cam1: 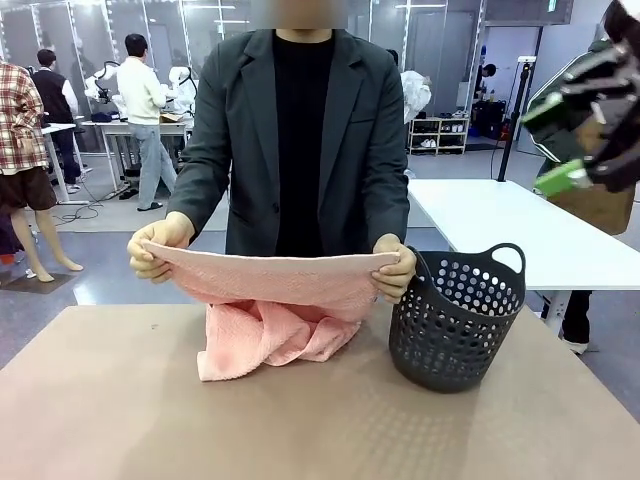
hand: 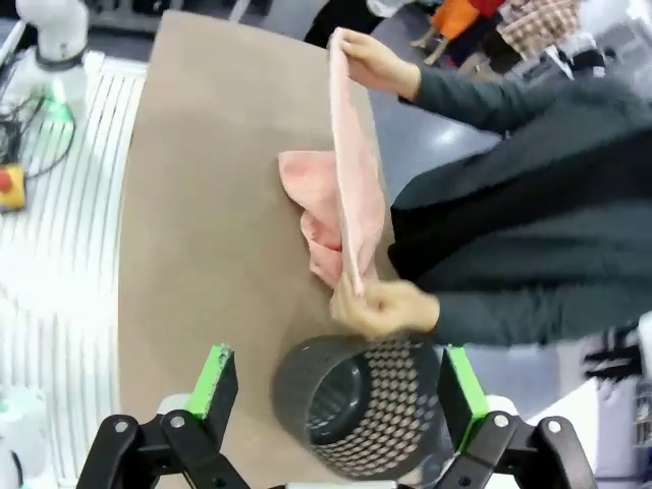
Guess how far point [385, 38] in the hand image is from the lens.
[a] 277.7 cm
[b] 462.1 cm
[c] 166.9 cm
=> [a]
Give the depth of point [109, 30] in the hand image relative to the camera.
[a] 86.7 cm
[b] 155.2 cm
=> [b]
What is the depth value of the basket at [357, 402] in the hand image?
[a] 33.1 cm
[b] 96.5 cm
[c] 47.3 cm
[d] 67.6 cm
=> [d]
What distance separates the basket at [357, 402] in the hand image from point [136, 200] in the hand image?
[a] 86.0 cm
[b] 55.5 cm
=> [b]
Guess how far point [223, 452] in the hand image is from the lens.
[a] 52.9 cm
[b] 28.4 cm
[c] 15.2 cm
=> [a]
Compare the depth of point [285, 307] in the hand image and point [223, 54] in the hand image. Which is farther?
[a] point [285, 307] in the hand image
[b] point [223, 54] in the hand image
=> [b]
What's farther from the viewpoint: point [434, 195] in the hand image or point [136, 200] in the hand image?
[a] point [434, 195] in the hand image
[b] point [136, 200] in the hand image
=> [a]
